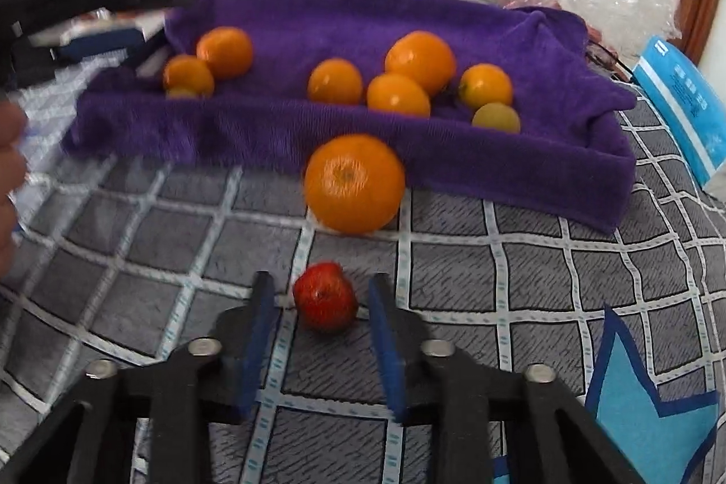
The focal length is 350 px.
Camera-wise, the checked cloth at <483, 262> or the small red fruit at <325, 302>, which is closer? The small red fruit
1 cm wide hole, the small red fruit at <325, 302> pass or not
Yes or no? No
